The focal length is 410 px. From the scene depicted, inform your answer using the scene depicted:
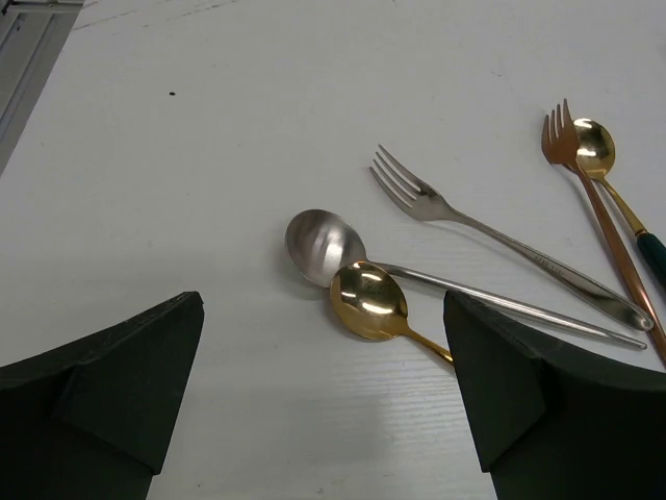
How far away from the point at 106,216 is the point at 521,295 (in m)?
0.257

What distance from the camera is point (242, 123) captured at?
301 mm

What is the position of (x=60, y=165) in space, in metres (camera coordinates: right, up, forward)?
(-0.184, 0.061, 0.269)

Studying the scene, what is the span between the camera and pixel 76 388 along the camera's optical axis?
79 millimetres

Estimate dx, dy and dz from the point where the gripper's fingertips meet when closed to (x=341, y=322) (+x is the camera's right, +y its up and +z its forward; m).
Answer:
(0.009, -0.020, 0.074)

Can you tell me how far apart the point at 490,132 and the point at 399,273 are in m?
0.154

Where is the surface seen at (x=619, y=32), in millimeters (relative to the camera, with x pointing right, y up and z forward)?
(285, 224, 405)

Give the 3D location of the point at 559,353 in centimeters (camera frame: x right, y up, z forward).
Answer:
(4.7, -2.1, 8.5)

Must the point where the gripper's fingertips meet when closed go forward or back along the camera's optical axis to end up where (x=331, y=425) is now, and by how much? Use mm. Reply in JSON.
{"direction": "forward", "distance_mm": 46}

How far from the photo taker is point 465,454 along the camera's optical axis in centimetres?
19.3

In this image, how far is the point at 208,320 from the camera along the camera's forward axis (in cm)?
22.0

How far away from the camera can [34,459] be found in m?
0.069

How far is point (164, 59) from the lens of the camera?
33.4 centimetres

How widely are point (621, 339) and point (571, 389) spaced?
0.199 metres

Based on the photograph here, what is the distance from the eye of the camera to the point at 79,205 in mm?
253

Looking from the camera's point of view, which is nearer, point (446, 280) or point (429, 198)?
point (446, 280)

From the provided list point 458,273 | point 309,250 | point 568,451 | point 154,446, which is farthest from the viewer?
point 458,273

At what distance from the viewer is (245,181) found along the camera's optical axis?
0.272m

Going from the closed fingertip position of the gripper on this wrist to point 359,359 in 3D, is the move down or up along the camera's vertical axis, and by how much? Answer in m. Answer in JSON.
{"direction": "down", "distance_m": 0.038}

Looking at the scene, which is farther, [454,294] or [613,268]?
[613,268]

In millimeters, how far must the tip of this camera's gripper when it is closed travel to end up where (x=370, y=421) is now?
84

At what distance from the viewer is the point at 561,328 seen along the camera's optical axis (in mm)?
233

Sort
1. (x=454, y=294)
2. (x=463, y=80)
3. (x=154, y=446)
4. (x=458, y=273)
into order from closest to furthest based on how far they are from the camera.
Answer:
1. (x=154, y=446)
2. (x=454, y=294)
3. (x=458, y=273)
4. (x=463, y=80)

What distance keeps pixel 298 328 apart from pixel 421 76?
0.248 metres

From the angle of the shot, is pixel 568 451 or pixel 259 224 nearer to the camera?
pixel 568 451

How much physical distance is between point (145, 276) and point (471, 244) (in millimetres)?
198

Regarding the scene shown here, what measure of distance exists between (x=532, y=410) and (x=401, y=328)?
13.4cm
